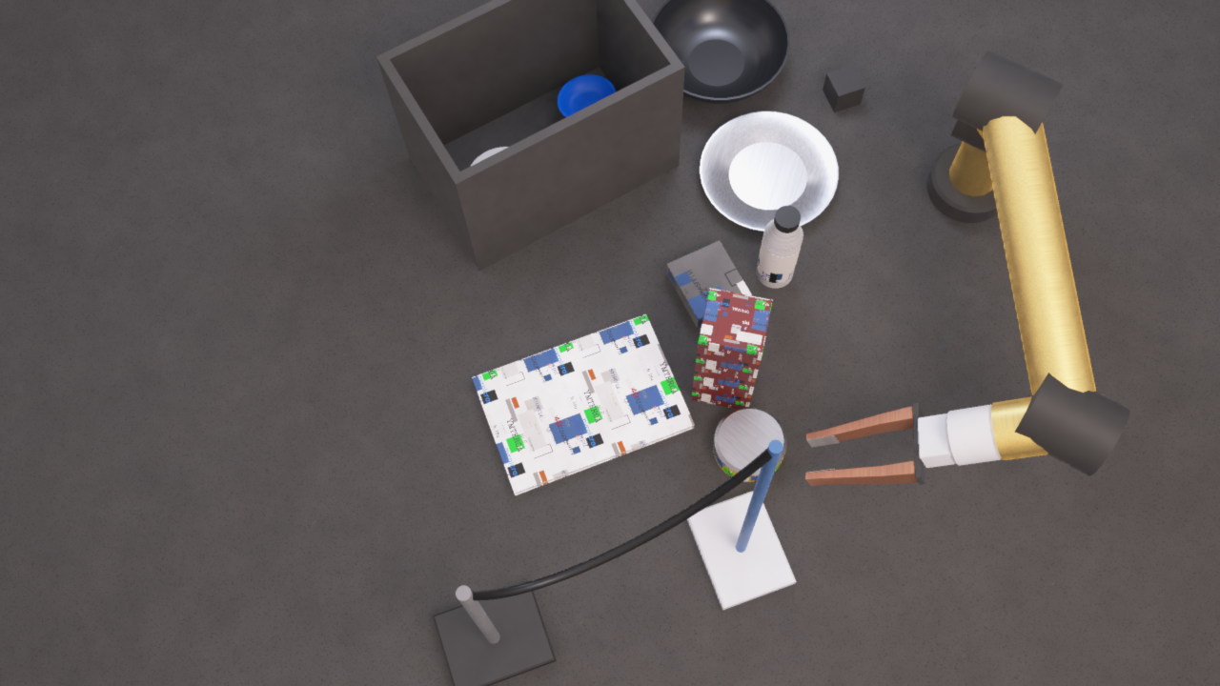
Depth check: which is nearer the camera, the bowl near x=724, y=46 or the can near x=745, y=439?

the can

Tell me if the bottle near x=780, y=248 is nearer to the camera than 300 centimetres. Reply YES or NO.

YES

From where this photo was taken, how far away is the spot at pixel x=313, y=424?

around 147 centimetres

